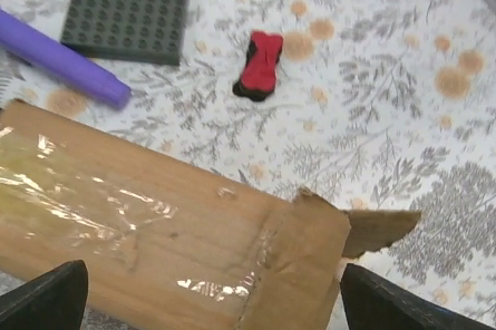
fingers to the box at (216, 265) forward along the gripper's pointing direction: 55 mm
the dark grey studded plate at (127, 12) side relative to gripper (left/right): left
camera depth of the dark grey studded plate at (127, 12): 472 mm
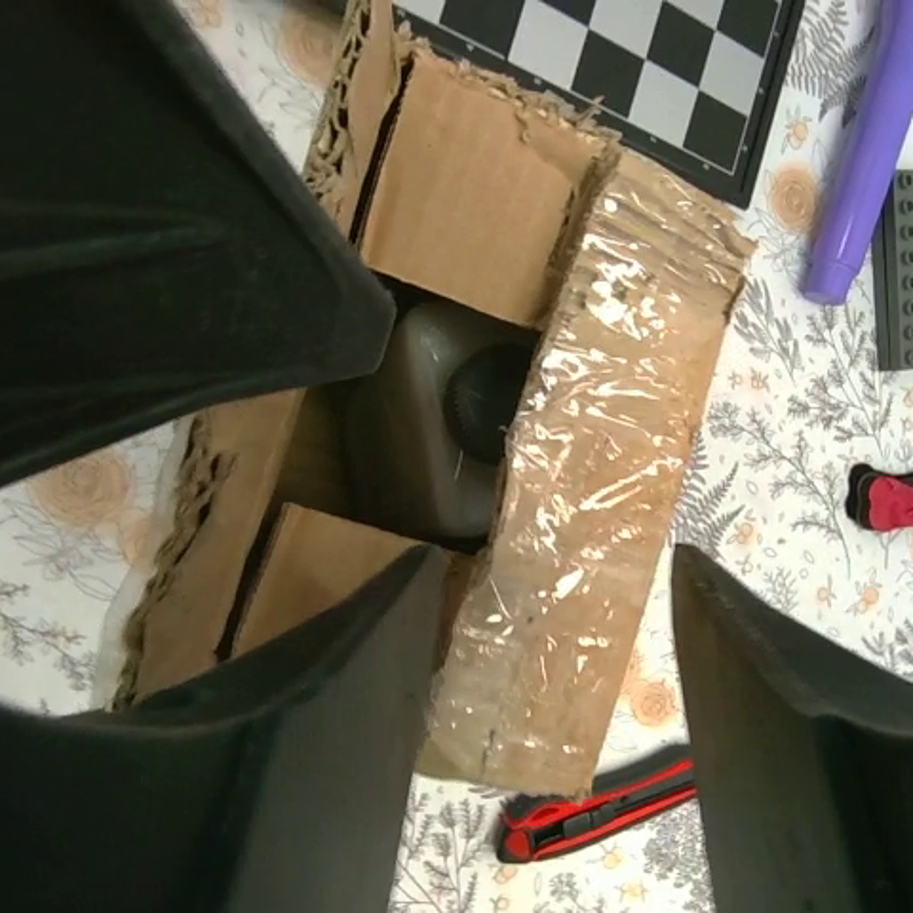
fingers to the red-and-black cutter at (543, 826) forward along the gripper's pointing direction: 33 mm
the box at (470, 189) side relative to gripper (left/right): left
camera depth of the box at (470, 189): 181 mm
